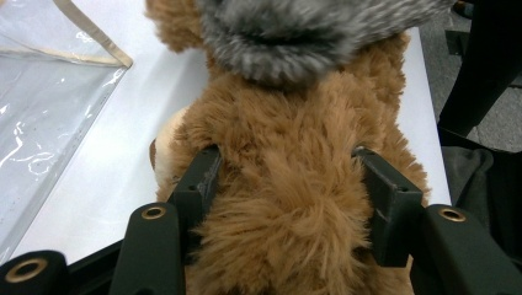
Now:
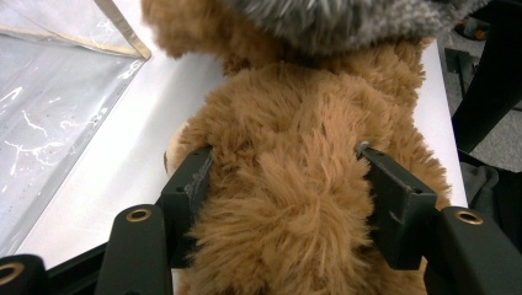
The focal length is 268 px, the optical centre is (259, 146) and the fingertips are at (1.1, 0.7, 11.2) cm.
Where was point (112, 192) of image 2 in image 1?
[97, 199]
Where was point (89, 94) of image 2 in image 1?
[74, 105]
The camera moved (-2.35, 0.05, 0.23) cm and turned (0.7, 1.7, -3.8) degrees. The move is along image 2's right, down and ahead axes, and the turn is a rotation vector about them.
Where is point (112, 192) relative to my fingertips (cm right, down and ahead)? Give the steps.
Same point in image 1: (97, 199)
Lens distortion: small
Corrected for the turn = (97, 199) rotated by (-0.7, -1.7, 3.8) degrees = (82, 192)
Shift in x = 82 - 112 = -30 px
Pixels from centre = 82 - 259 = -177 px
Depth = (focal length * move right - pixels from centre * move ahead) / shift = (268 * (-2.35) - (-177) * 0.23) / (-30) = (-629.8 - (-40.71)) / (-30) = -589.09 / (-30) = 19.6 cm
Right of the camera ~ -10.9 cm
Down from the camera ~ 3.4 cm
From the fingertips = (right, down, depth) - fingertips = (-10.9, 3.4, 19.6) - (1.1, 0.7, 11.2) = (-12.0, 2.7, 8.4) cm
Between the fingers? no
